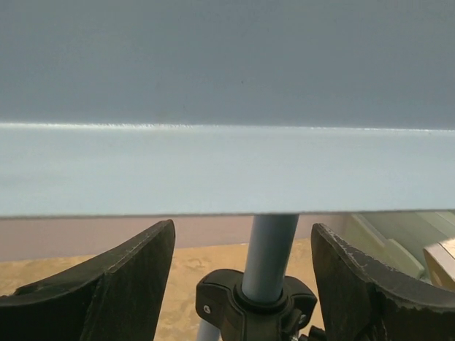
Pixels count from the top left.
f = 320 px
How far is the black clamp located at column 259, row 326 from the end effector fingertips? Tell me briefly. Something like 1.7 inches.
